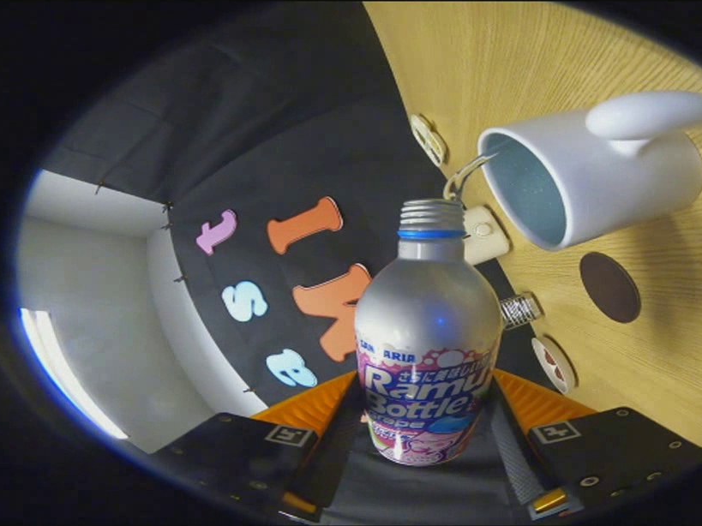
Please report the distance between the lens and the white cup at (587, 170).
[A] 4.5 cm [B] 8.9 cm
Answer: B
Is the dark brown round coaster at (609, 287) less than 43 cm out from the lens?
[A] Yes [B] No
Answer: A
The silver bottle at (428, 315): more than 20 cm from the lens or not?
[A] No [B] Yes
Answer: A
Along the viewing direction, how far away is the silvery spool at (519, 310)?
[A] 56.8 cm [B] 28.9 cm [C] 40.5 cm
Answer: A
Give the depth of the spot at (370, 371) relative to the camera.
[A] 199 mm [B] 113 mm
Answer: B
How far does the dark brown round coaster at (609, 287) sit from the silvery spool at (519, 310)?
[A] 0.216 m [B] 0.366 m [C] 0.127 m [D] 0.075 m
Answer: B
